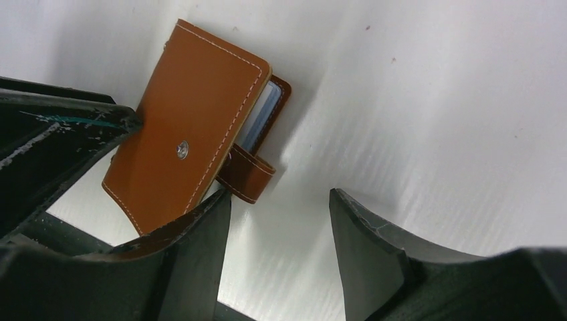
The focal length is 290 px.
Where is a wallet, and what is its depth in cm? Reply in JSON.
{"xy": [209, 79], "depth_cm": 12.3}
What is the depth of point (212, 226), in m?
0.109
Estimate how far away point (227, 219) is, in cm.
13.8
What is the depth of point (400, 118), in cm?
14.1
